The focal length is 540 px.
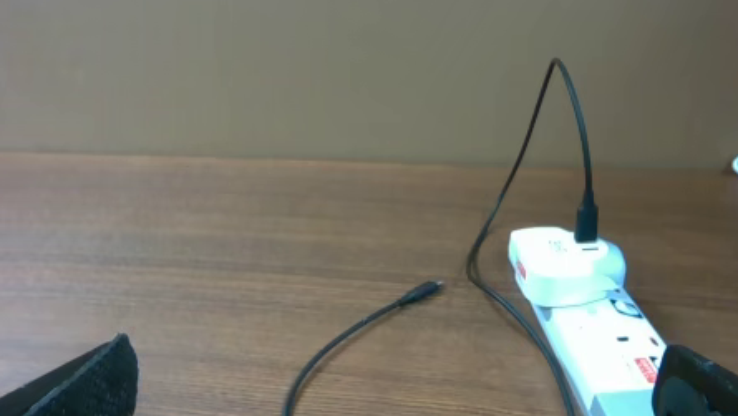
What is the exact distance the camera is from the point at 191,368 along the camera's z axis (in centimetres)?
36.1

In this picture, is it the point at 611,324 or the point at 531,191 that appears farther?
the point at 531,191

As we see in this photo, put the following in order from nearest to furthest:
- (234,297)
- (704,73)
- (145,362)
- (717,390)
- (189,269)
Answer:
(717,390)
(145,362)
(234,297)
(189,269)
(704,73)

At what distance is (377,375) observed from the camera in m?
0.347

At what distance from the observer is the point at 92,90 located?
0.659 m

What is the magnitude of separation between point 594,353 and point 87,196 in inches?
20.63

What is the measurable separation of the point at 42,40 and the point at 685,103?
29.19 inches

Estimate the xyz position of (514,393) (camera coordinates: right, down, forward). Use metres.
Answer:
(0.089, 0.112, 0.328)

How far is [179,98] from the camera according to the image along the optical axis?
2.129ft

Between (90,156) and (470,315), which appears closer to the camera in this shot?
(470,315)

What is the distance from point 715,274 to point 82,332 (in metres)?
0.487

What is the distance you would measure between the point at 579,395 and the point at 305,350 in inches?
6.89

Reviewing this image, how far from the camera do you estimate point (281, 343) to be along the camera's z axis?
14.85 inches

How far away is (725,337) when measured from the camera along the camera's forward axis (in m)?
0.361

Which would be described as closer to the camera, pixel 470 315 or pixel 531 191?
pixel 470 315

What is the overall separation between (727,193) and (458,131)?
0.293 metres

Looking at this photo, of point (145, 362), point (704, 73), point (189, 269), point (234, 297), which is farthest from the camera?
point (704, 73)

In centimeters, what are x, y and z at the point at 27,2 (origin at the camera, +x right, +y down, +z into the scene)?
(-39.0, -23.6, 61.7)

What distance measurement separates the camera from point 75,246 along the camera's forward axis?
50.3cm

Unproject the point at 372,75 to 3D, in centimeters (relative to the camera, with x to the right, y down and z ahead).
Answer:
(0.5, -15.1, 60.1)

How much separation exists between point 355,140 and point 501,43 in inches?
7.92

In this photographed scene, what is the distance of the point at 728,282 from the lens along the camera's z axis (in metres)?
0.414

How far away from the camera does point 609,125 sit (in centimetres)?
59.1
